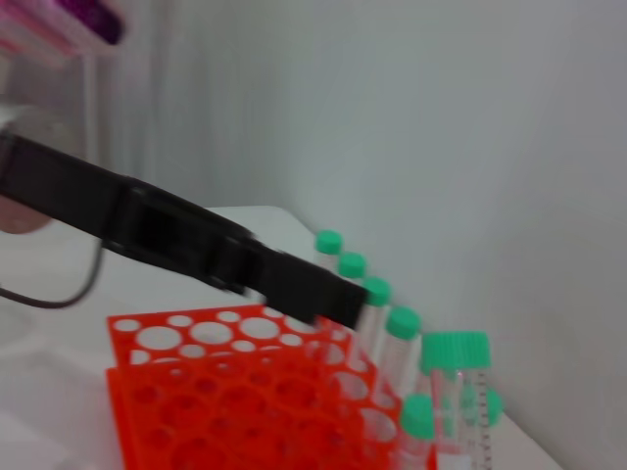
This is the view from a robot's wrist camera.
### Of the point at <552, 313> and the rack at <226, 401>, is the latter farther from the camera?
No

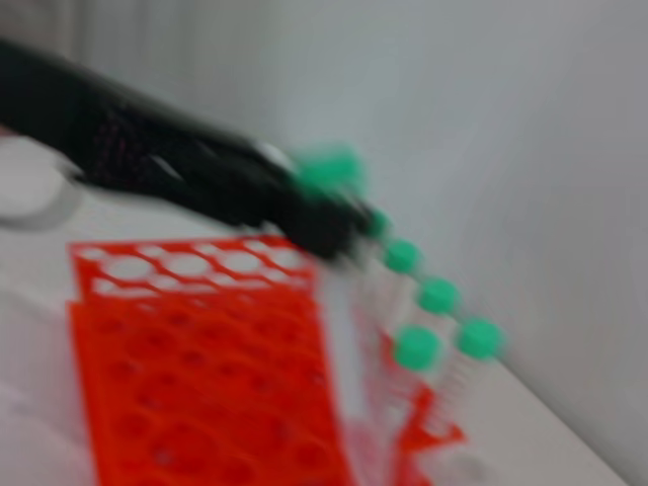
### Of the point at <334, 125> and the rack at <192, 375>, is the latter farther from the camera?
No

